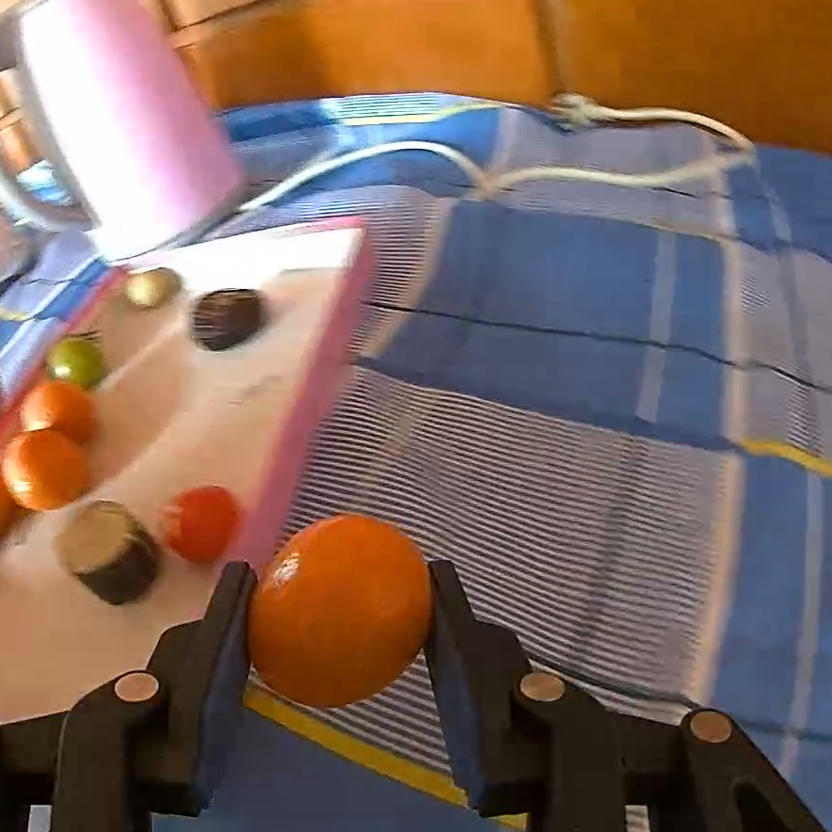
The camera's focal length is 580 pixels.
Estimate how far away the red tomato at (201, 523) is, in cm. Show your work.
Physical size ≈ 3.1 cm
Edges: (178, 555), (227, 489)
Size in the image = √((227 - 178)² + (555 - 489)²) = 82 px
Distance = focal length × physical size / size in the image = 580 × 3.1 / 82 = 21.9 cm
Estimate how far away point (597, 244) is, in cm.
28.8
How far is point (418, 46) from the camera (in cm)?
42.6
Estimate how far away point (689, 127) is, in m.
0.33
